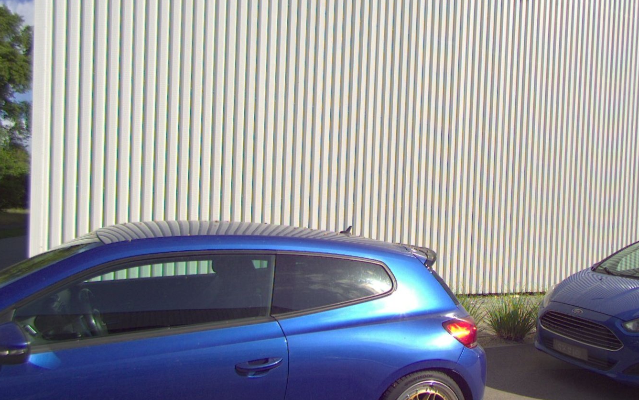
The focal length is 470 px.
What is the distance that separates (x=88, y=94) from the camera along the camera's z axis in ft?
21.0

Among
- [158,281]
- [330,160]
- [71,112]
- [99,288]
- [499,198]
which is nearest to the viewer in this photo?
[99,288]

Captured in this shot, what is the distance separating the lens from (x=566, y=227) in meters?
9.18

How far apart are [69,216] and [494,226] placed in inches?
269

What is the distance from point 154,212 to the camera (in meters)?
6.58

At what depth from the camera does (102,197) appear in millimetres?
6363

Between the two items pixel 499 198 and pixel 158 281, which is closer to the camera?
pixel 158 281

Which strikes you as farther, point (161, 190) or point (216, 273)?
point (161, 190)

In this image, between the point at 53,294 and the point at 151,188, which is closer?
the point at 53,294

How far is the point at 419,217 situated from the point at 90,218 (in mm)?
4949

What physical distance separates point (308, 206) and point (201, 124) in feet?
6.27

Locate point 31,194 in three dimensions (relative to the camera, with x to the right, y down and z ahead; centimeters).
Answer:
(-350, -6, 609)

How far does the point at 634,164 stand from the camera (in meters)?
9.95

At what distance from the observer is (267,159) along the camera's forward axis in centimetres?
712

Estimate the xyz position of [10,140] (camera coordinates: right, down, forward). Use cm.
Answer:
(-3449, -632, 5669)

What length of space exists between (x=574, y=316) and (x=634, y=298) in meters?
0.52

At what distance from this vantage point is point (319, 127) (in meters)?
7.46

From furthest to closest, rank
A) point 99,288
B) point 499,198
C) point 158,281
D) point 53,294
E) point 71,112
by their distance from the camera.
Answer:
point 499,198, point 71,112, point 158,281, point 99,288, point 53,294

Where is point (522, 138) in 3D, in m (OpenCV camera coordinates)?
(3.89, -1.15, 8.81)

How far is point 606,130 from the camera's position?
9.61 metres

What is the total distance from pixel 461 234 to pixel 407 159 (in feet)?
5.53

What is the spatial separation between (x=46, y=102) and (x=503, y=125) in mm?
7191

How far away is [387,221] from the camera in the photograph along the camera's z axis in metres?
7.77
